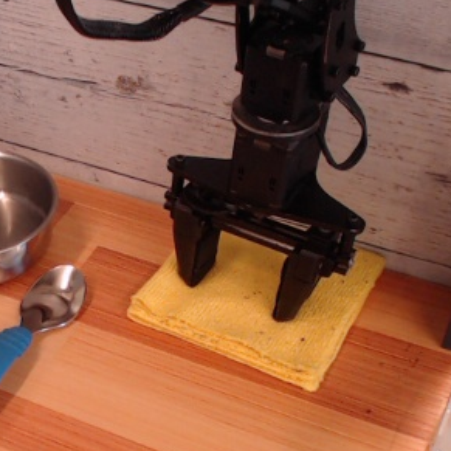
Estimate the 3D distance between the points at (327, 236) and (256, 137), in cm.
6.8
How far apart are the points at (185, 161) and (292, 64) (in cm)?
9.3
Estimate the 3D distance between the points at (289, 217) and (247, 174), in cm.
2.9
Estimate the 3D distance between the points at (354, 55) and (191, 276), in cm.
14.3
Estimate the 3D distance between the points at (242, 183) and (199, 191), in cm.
3.3
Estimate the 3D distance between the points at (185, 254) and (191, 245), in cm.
0.9
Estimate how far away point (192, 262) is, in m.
0.497
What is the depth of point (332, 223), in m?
0.442
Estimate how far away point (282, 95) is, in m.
0.405
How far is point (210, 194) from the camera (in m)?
0.483
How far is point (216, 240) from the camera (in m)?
0.510
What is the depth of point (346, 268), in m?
0.455
